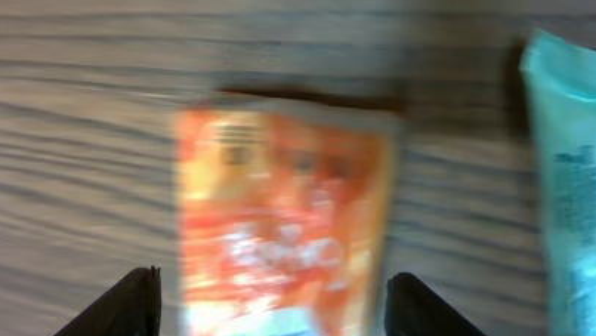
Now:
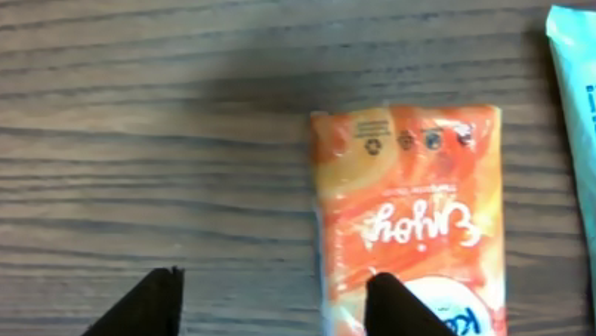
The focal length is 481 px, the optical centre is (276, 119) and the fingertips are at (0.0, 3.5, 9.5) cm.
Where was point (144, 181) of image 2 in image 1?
[69, 160]
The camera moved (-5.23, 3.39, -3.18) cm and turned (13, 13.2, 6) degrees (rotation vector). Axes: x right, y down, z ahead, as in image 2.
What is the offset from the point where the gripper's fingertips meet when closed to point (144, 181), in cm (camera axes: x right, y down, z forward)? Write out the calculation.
Same point in image 1: (69, 160)
Lens distortion: small
Corrected for the turn = (69, 160) rotated by (-13, -13.2, -6) degrees = (-84, 322)
Parallax in x = -84 - 144 = -228 px
Pixels from centre = -84 - 276 = -360 px
Depth = (focal length * move right - pixels from centre * move ahead) / parallax = (481 * (-5.23) - (-360) * (-3.18)) / (-228) = (-2515.63 - 1144.8) / (-228) = -3660.43 / (-228) = 16.1 cm
Right of the camera = (x - centre x) * depth / focal length = (144 - 276) * 16.1 / 481 = -4.4 cm
Down from the camera = (y - centre y) * depth / focal length = (181 - 119) * 16.1 / 481 = 2.1 cm
Offset = (right, down, depth) - fingertips = (-4.4, 2.1, 16.1) - (0.0, 3.5, 9.5) = (-4.4, -1.4, 6.6) cm
Is that point where the fingertips would close? no
